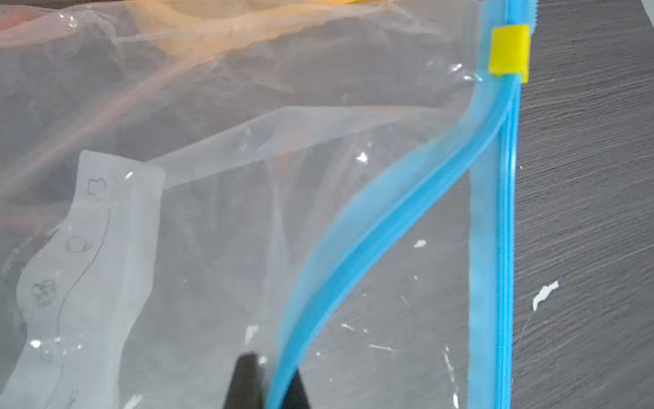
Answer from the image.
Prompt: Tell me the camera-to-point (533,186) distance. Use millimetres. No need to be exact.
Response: ~406 mm.

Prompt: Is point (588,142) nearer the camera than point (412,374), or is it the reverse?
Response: Point (412,374).

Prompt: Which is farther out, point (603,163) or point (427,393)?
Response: Point (603,163).

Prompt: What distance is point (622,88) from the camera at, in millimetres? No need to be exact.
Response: ~484 mm.

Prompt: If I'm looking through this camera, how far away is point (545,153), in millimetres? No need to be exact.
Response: ~420 mm.

